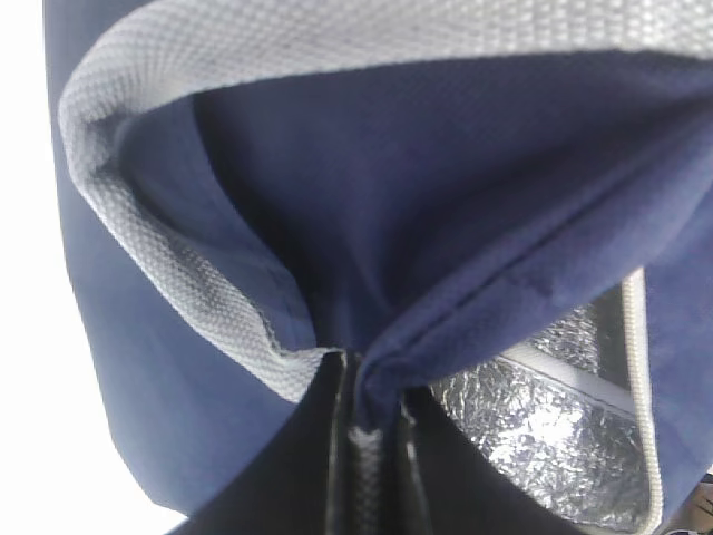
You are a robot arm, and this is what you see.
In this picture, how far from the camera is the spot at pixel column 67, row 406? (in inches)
11.6 in

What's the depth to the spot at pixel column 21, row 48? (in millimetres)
256 mm

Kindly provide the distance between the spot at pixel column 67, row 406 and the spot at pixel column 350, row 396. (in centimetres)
25.8 cm

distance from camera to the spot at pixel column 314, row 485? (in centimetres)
7.1 cm

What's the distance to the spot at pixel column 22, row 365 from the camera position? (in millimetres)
283 mm

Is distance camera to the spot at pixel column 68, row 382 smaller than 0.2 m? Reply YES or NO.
NO

